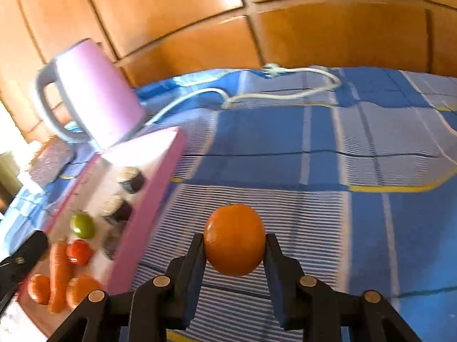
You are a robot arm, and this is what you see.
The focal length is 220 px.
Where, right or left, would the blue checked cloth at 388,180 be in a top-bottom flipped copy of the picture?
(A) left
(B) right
B
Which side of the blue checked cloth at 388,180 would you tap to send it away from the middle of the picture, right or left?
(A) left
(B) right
A
